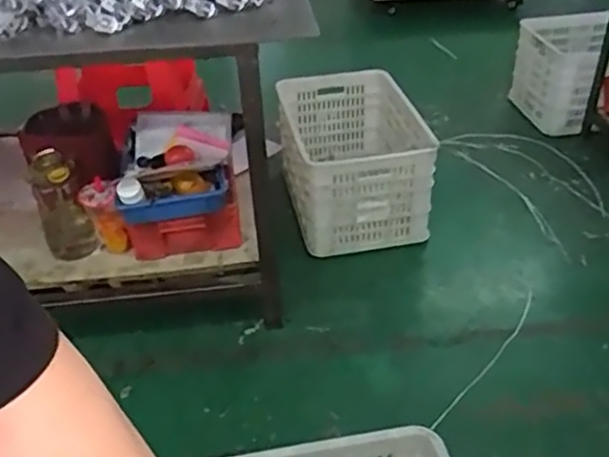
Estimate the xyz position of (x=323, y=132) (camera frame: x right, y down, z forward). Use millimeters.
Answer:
(59, -296, 1989)

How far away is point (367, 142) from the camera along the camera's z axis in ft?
6.644

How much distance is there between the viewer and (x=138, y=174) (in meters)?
1.473

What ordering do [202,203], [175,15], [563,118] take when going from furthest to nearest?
[563,118] → [202,203] → [175,15]

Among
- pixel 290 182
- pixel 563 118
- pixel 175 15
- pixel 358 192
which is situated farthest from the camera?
pixel 563 118

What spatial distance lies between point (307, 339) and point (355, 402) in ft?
0.582

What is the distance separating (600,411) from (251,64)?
0.980m

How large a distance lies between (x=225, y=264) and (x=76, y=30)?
601mm

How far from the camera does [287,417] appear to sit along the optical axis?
141.2 cm

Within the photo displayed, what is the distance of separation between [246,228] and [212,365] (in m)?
0.326

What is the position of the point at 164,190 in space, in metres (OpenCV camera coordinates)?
(-0.308, -0.084, 1.424)

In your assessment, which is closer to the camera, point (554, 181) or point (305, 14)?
point (305, 14)

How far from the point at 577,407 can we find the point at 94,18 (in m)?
1.201

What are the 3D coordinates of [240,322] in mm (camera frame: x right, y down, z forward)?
(-149, 219, 1516)

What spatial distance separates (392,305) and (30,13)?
0.991 m

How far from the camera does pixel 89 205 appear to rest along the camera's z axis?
1442mm

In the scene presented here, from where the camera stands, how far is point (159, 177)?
55.99 inches

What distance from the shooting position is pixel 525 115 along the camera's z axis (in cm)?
223.9

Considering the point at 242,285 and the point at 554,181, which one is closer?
the point at 242,285

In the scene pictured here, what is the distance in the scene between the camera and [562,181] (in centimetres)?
163.4

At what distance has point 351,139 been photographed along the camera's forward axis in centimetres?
199.1

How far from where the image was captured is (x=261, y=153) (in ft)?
4.285

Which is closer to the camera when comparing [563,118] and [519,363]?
[519,363]
